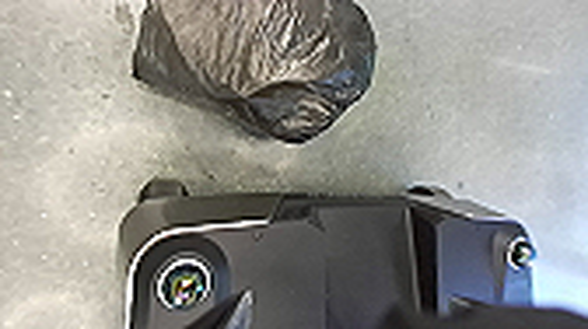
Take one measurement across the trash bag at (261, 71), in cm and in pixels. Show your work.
Actual size ≈ 34.6 cm
Endpoints: (134, 71), (369, 71)
Size in the image = 369 − 134 = 235 px
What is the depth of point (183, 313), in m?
0.346
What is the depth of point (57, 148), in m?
0.536
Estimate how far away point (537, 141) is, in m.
1.043
